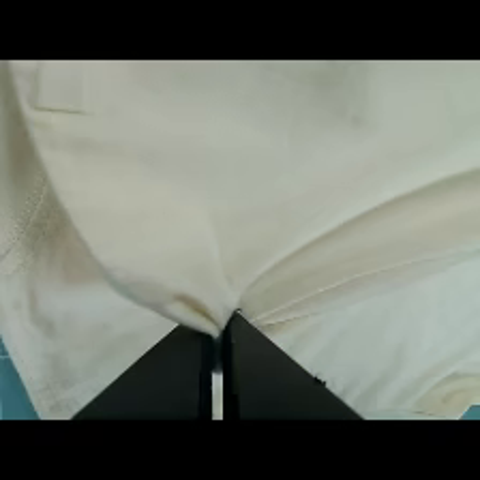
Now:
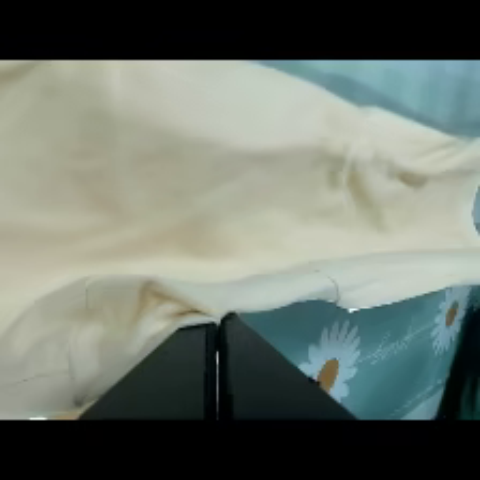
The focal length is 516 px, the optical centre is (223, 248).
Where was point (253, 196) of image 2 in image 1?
out of view
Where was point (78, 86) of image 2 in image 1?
out of view
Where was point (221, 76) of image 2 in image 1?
out of view
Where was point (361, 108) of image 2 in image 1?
out of view
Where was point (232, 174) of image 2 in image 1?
out of view
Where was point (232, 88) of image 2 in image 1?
out of view
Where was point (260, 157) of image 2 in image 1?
out of view
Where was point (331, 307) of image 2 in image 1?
out of view
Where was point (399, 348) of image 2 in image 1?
out of view
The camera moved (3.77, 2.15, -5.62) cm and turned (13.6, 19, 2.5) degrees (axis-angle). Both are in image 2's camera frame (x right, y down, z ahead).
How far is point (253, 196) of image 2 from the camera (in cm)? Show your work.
In image 1: out of view, so can't triangulate
Depth by eye ≈ 36.1 cm
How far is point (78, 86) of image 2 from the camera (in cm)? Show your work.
In image 1: out of view, so can't triangulate
Depth by eye ≈ 25.4 cm
